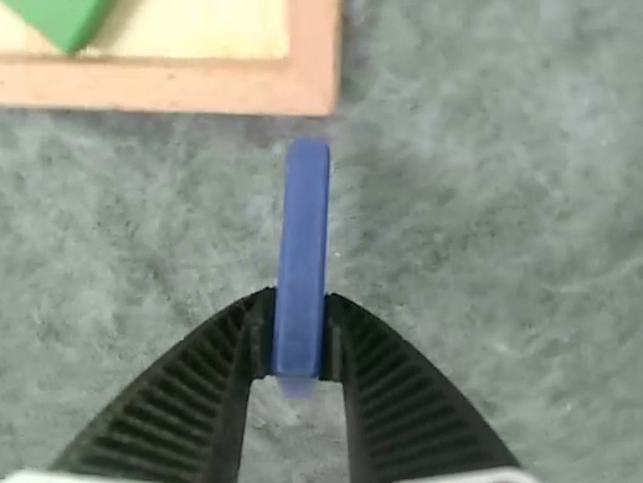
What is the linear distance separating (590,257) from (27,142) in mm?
150

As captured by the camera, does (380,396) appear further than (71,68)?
No

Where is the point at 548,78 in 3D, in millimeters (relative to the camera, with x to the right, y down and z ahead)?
(52, -37, 129)

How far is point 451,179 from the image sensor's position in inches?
5.62

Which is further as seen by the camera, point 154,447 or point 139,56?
point 139,56

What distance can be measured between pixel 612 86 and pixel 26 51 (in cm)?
13.6

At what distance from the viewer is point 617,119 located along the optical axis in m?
0.133

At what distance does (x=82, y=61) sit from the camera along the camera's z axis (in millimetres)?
127

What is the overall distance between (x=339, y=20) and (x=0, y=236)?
0.372 feet

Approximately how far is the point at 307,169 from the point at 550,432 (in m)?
0.127

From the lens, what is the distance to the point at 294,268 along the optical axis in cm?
11.6

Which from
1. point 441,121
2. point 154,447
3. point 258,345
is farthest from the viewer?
point 441,121

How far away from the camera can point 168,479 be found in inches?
3.16

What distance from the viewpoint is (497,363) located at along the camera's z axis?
6.79 inches

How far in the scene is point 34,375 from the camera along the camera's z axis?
0.188 metres

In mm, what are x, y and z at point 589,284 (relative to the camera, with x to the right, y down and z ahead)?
(73, 12, 155)

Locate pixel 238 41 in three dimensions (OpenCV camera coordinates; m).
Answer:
(-0.019, -0.045, 0.126)

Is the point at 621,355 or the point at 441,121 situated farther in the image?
the point at 621,355

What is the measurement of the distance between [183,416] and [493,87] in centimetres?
9.7

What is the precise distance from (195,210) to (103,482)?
86 mm

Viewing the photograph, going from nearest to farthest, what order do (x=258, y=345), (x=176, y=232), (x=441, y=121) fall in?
(x=258, y=345) < (x=441, y=121) < (x=176, y=232)

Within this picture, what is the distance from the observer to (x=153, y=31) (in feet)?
0.415

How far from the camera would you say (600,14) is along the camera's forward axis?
12.1 centimetres
